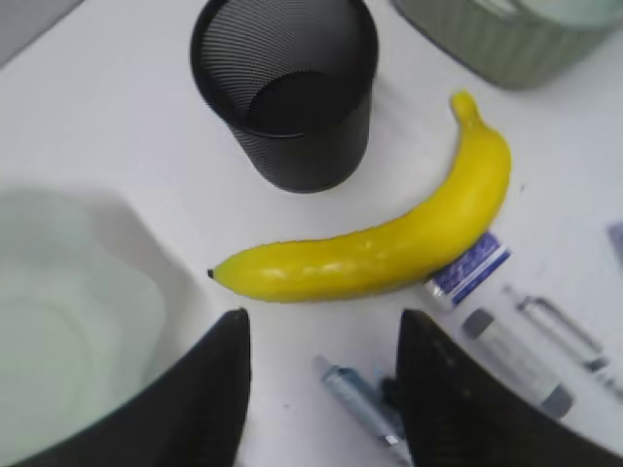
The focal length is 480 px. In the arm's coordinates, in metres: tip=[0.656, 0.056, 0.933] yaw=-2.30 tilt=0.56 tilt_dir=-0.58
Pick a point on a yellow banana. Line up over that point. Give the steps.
Yellow banana: pixel (375, 260)
Spot straight below the gripper: (342, 321)
Error right in the picture ≈ 0.018 m
Error up in the picture ≈ 0.032 m
Picture right, in the arm's axes = (cos(yaw), sin(yaw)) = (cos(-2.30), sin(-2.30)) = (-0.666, -0.746)
Picture up, in the arm's axes = (-sin(yaw), cos(yaw)) = (0.746, -0.666)
Move = error right · picture right + error up · picture up = 0.018 · (-0.666, -0.746) + 0.032 · (0.746, -0.666) = (0.012, -0.035) m
Goal = tip + move = (0.656, 0.056) + (0.012, -0.035) = (0.668, 0.021) m
Distance to move = √(0.012² + (-0.035)²) = 0.037 m
Lined up already (within 0.02 m)? 0.037 ≥ 0.02, so no
